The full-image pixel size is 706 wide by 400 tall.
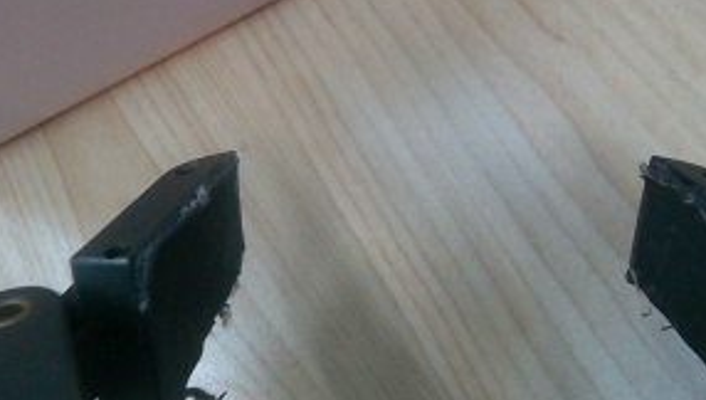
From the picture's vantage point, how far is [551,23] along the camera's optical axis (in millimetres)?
154

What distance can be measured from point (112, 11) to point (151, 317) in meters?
0.09

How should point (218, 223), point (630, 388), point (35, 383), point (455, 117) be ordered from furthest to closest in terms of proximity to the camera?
1. point (455, 117)
2. point (630, 388)
3. point (218, 223)
4. point (35, 383)

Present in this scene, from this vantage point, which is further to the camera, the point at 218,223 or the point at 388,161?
the point at 388,161

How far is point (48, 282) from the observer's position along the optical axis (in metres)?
0.14

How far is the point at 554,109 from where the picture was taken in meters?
0.14

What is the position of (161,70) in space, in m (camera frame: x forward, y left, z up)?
(0.153, 0.054, 0.037)

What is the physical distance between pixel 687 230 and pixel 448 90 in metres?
0.08

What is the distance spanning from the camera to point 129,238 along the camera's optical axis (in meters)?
0.07

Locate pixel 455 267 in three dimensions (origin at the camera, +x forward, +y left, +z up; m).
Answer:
(0.133, -0.025, -0.017)

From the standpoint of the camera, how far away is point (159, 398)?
0.240ft

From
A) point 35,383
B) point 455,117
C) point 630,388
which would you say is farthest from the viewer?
point 455,117

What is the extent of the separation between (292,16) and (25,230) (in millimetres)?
91

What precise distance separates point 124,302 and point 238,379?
65 mm

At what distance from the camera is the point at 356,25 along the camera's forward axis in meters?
0.16

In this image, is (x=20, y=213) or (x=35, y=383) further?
(x=20, y=213)

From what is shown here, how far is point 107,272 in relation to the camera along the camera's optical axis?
2.63 inches

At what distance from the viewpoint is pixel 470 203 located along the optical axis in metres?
0.14

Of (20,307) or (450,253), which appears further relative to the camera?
(450,253)

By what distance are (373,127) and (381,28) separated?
1.28 inches

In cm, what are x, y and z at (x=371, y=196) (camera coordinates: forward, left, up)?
(13.9, -0.5, 0.1)

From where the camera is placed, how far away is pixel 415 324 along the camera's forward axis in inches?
5.07
